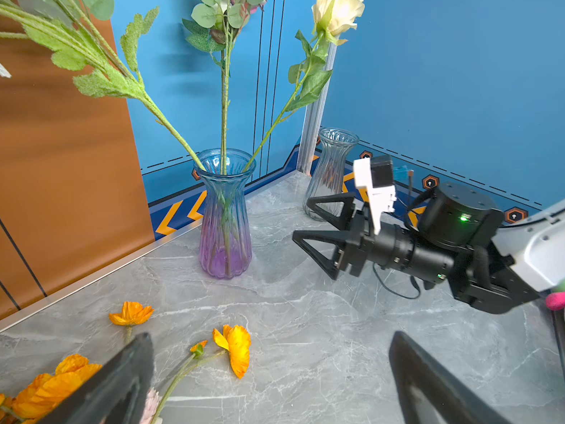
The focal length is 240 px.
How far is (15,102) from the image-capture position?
0.292 m

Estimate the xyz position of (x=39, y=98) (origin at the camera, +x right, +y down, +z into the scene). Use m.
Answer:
(-0.327, -0.143, 0.307)

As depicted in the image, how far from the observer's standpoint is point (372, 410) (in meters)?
0.350

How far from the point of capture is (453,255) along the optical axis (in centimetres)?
31.7

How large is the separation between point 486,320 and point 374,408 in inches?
12.53

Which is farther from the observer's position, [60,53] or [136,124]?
[136,124]

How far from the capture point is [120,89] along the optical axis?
0.229 m

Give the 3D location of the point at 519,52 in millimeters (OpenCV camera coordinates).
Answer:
(496, -315, 524)

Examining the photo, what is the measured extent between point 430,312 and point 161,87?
2.139ft

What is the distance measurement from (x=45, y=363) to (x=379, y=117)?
87.8cm

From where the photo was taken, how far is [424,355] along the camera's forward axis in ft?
0.262

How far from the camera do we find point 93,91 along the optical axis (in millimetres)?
208

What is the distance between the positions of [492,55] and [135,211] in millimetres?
836

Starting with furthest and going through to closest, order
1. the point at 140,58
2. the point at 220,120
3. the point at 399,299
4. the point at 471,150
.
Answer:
the point at 471,150 → the point at 220,120 → the point at 399,299 → the point at 140,58

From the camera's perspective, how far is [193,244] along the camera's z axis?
54.0 centimetres

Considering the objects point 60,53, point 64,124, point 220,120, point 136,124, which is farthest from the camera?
point 220,120

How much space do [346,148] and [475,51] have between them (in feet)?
1.157

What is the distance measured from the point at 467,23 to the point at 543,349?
2.096ft

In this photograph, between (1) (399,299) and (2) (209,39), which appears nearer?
(2) (209,39)

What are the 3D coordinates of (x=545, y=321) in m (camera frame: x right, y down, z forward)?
(0.536, 0.207, 0.522)

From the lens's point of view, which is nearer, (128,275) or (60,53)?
(60,53)

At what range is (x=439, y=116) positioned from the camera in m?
0.648

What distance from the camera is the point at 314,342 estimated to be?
41.1 cm
